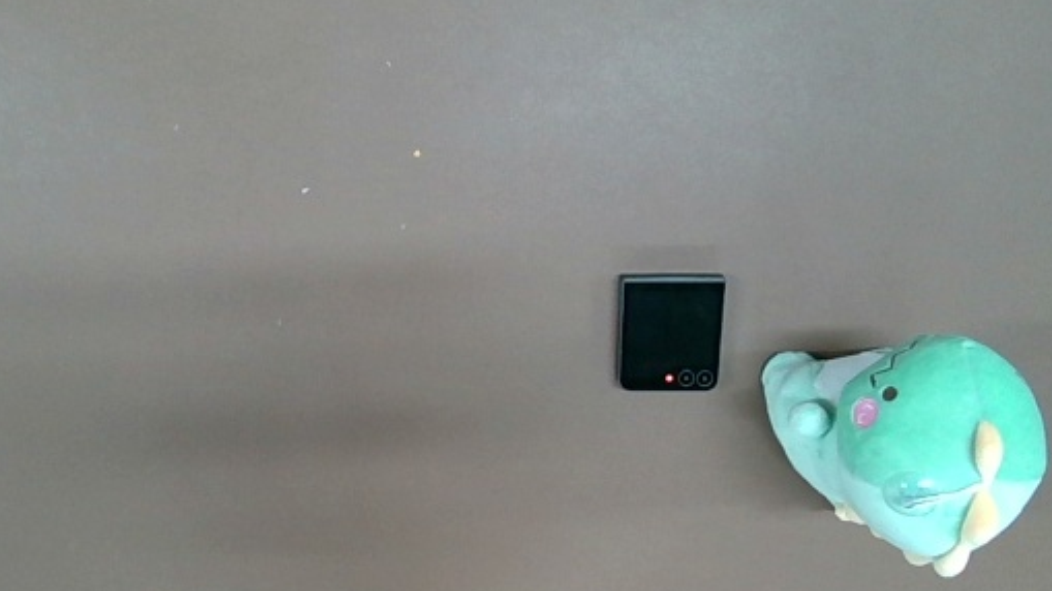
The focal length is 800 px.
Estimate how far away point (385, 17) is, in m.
0.527
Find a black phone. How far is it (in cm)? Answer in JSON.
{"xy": [670, 315], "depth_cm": 56.7}
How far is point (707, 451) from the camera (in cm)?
60.1
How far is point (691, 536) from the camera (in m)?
0.620
